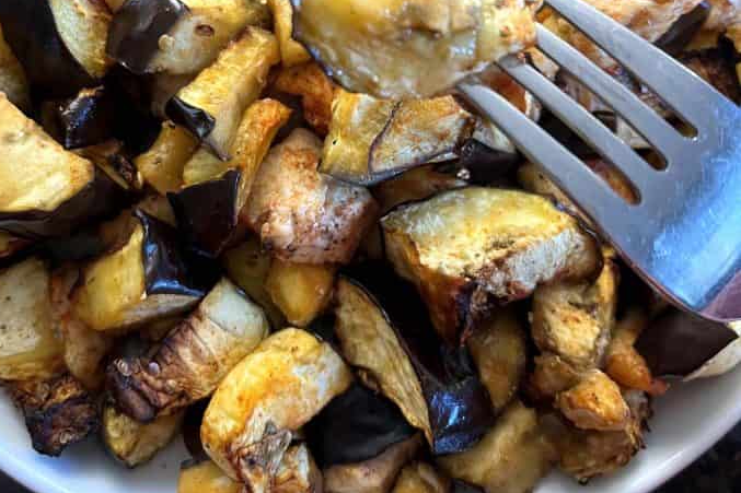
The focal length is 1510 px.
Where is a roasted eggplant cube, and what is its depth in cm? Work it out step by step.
Location: (406, 24)
Opposite edges: (293, 24), (532, 26)
Apparent size = sqrt((532 - 293)^2 + (26 - 24)^2) = 239 px
True size: about 3.8 cm
Depth = focal length * true size / apparent size = 1510 * 3.8 / 239 = 24.0 cm
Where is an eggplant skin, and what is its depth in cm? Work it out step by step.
Location: (410, 359)
Opposite edges: (345, 276), (474, 442)
Apparent size = sqrt((474 - 345)^2 + (442 - 276)^2) = 210 px
True size: about 3.8 cm
Depth = focal length * true size / apparent size = 1510 * 3.8 / 210 = 27.3 cm
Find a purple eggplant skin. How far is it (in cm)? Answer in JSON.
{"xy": [45, 219], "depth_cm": 27.3}
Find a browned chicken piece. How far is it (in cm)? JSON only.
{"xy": [630, 7], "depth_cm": 28.5}
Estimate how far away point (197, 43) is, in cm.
28.5
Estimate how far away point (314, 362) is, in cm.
27.0
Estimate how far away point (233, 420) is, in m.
0.26
